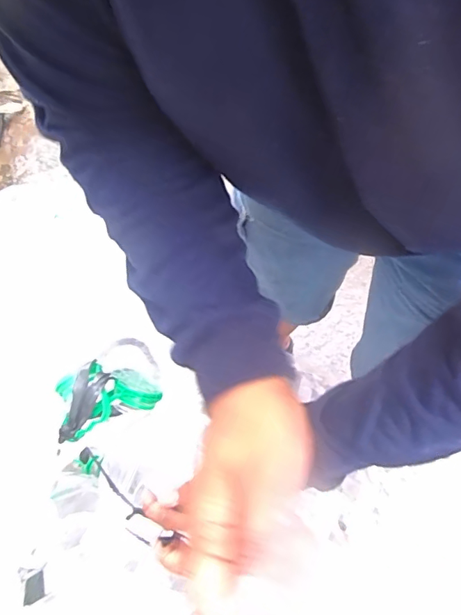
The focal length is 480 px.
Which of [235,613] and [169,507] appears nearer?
[235,613]

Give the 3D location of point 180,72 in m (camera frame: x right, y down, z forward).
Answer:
(-0.021, -0.099, 0.202)

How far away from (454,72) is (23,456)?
2.682ft

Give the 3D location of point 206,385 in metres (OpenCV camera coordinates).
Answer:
(-0.014, 0.045, 0.281)

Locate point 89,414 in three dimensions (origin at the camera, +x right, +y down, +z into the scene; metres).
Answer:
(-0.150, 0.114, 0.513)

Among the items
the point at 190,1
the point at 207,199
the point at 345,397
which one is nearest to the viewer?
the point at 190,1

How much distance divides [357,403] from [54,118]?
0.284 meters

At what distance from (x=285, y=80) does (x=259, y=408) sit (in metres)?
0.150

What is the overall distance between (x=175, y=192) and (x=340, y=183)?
4.24 inches

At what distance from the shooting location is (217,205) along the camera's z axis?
0.315 m

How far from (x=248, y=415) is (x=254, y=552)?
0.200 ft

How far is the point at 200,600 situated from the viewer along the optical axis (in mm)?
214

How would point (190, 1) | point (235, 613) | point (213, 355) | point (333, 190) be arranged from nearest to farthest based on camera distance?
point (190, 1) → point (235, 613) → point (333, 190) → point (213, 355)

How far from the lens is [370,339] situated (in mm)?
666

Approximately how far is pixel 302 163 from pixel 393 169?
48mm

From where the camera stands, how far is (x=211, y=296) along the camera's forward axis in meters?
0.274

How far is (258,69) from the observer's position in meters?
0.187

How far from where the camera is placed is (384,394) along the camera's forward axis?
0.339m

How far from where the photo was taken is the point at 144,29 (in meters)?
0.186

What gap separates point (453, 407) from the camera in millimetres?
309

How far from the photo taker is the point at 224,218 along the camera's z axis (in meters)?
0.311

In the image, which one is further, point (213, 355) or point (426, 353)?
point (426, 353)
